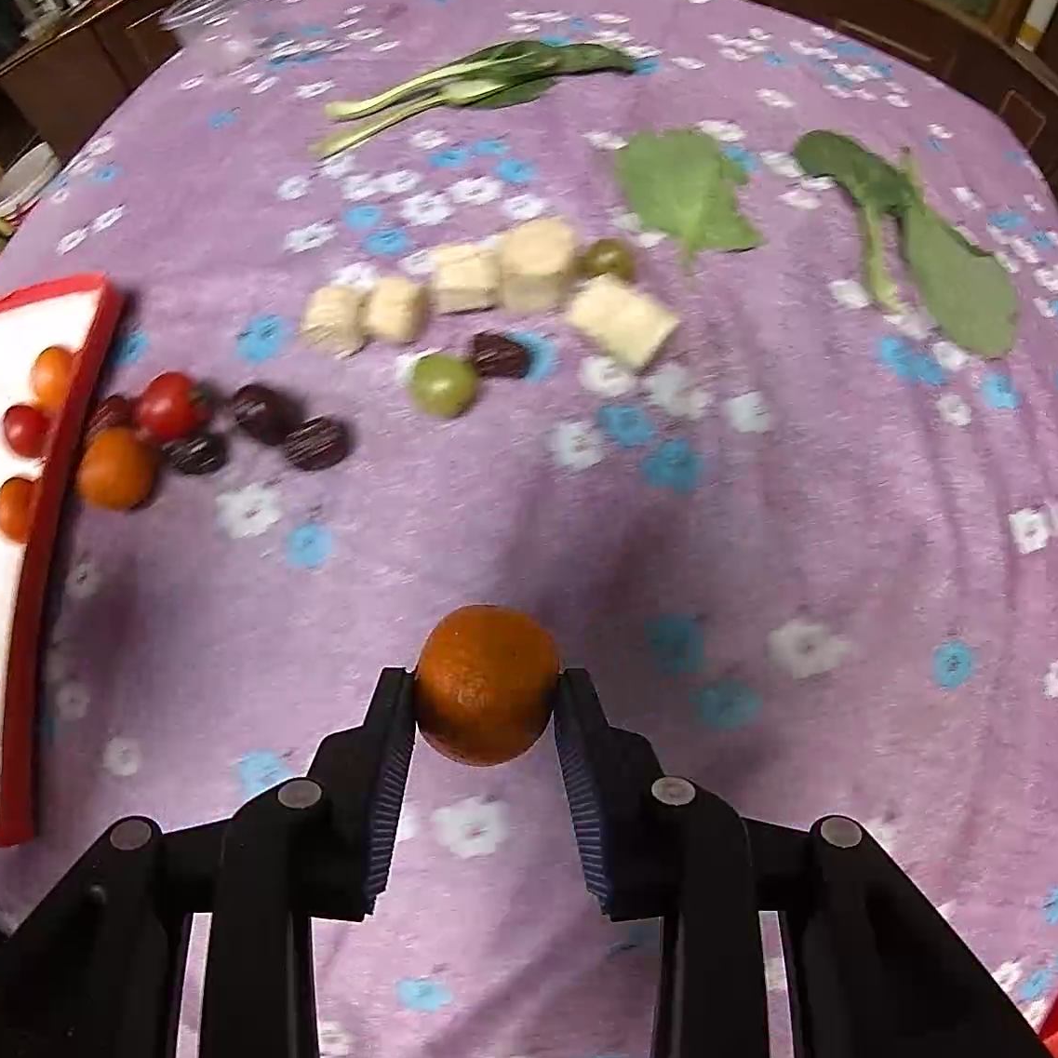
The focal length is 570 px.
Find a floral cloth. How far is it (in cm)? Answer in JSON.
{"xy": [839, 555], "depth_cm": 19.4}
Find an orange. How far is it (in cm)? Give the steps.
Pixel: (488, 664)
Opposite edges: (470, 764), (498, 606)
Span in the image = √((498 − 470)² + (764 − 606)²) = 160 px
True span ≈ 3.5 cm
Depth = focal length × true span ÷ span in the image = 570 × 3.5 ÷ 160 = 12.5 cm
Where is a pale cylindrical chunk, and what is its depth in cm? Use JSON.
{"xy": [535, 253], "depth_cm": 20.8}
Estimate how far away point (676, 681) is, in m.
0.190
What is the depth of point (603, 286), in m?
0.206
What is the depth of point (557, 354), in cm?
22.7
